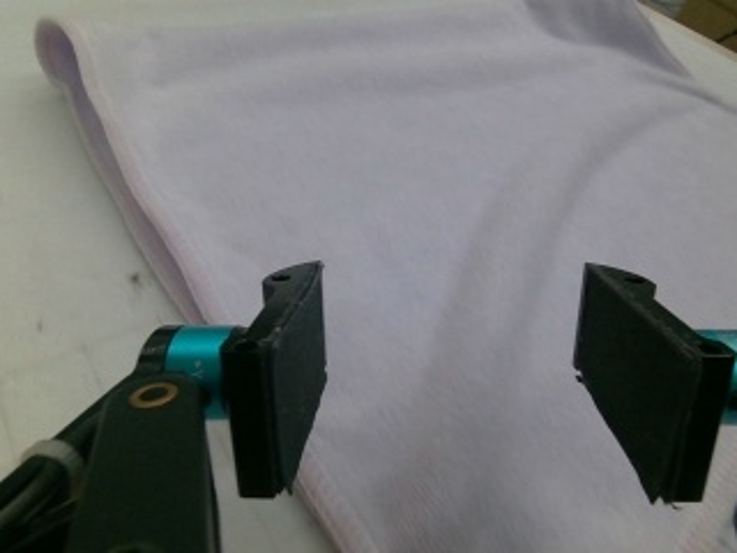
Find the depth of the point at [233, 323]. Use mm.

Roughly 153 millimeters.

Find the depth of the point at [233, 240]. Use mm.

Roughly 175 millimeters.

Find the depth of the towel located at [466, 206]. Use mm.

Roughly 210 millimeters.

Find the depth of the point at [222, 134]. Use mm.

Roughly 214 millimeters.

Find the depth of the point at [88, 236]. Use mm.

Roughly 166 millimeters.

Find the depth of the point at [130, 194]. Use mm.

Roughly 181 millimeters.

